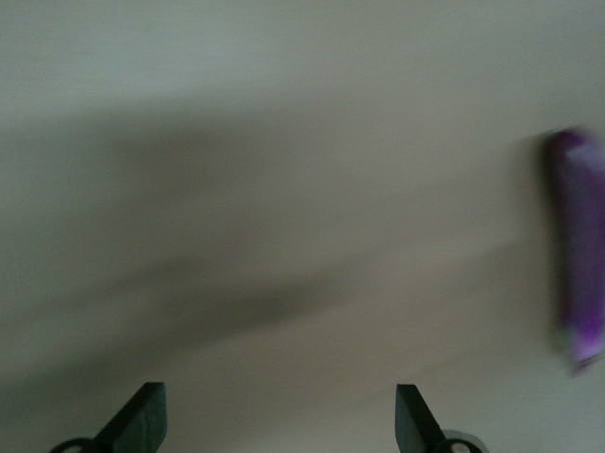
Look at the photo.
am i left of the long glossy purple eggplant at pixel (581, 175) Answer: yep
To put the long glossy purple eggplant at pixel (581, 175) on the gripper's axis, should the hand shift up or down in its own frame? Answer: up
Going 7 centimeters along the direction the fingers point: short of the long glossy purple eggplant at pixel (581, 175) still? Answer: yep
